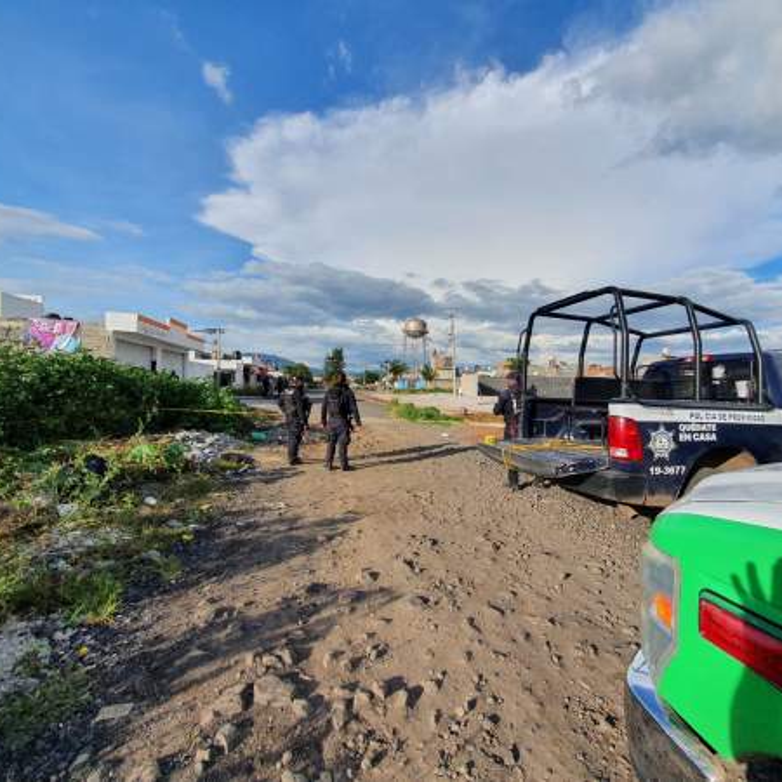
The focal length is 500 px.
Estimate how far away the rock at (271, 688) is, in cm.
227.6
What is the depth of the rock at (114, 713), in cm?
214.5
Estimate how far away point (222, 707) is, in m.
2.178
